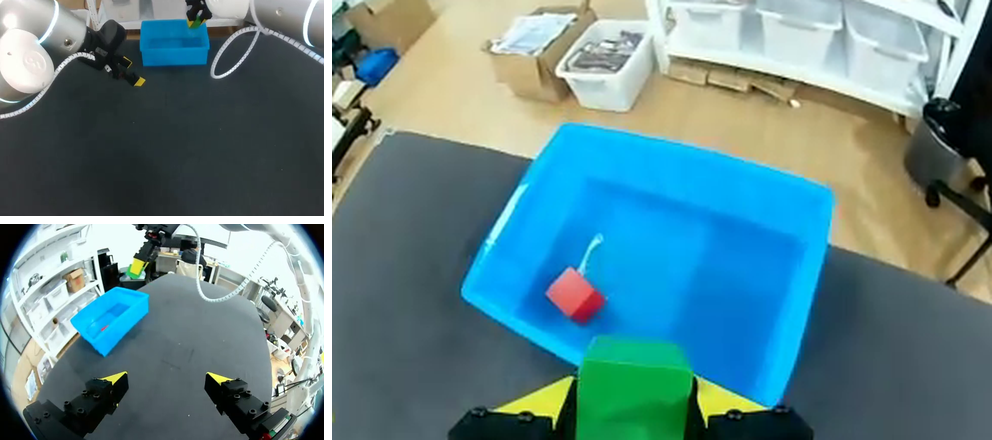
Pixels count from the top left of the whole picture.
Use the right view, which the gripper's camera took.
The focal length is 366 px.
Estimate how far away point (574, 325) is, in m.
0.288
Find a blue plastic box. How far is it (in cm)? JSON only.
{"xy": [684, 244], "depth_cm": 30.0}
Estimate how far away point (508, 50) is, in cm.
126.6
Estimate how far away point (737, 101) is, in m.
1.287
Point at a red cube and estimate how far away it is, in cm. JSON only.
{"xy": [575, 295], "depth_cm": 26.6}
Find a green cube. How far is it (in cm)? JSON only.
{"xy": [634, 386], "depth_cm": 10.2}
